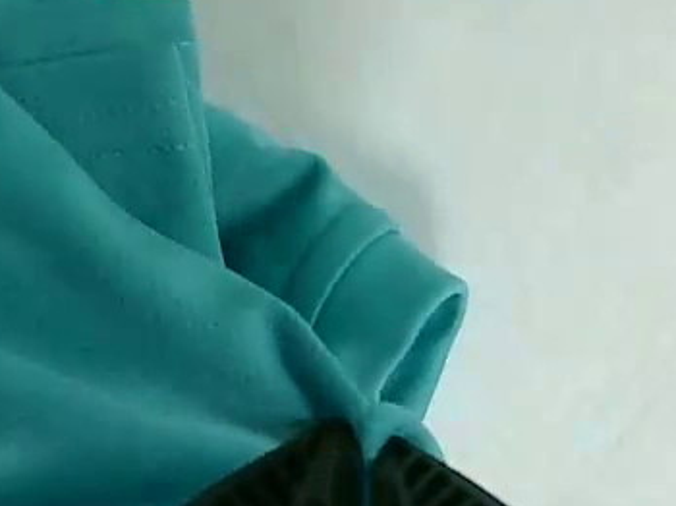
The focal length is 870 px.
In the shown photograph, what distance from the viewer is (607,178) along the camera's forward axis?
0.185m

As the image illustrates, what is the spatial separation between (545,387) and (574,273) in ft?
0.087

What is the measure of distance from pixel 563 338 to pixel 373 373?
0.205 ft

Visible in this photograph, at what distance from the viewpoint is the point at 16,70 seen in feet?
0.495

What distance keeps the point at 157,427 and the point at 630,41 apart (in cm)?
12.2

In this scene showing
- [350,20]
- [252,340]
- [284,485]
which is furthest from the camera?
[350,20]

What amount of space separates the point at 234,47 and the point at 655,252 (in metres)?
0.099

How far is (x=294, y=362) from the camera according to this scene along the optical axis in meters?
0.139

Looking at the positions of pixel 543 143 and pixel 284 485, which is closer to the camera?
pixel 284 485

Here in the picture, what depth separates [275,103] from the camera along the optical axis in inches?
7.00

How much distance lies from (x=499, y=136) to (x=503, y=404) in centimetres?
5.9

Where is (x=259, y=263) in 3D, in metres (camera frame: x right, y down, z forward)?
(-0.014, 0.002, 0.158)

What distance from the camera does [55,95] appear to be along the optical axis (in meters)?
0.150

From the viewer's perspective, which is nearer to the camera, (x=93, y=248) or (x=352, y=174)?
(x=93, y=248)

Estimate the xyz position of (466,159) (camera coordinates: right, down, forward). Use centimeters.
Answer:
(2.7, -2.0, 18.2)

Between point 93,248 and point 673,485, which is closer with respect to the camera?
point 93,248

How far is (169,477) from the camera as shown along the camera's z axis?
0.139 m

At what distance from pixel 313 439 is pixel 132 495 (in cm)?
3.4

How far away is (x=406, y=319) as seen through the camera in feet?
0.488

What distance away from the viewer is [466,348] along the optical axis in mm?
189

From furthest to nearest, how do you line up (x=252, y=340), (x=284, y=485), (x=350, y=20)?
1. (x=350, y=20)
2. (x=252, y=340)
3. (x=284, y=485)

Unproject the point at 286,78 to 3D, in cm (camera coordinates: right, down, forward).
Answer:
(-1.0, -3.4, 17.7)

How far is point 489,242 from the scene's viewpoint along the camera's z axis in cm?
18.5
